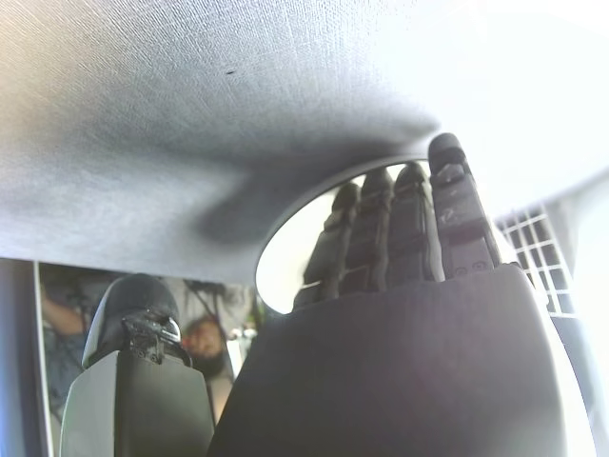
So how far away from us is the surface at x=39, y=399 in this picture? 0.429 m.
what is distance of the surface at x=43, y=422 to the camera 0.425 m.
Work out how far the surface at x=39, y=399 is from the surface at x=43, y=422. 0.035 m.
